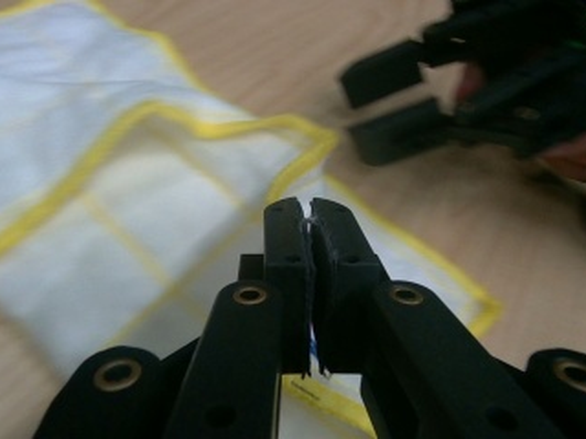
(1) Let me know the depth of the spot at (x=88, y=86). Measure in cm.
Solution: 15.9
(2) Let me know the depth of the cloth @ (x=63, y=183). Measure in cm.
Solution: 13.6
(3) Let me know the depth of the spot at (x=260, y=348). Measure in cm.
Solution: 5.9
(4) Let me know the depth of the spot at (x=453, y=128). Measure in cm.
Solution: 16.5
(5) Let me know the depth of the spot at (x=555, y=88). Measure in cm.
Solution: 15.0
(6) Let me know the depth of the spot at (x=568, y=246). Measure in cm.
Solution: 22.1
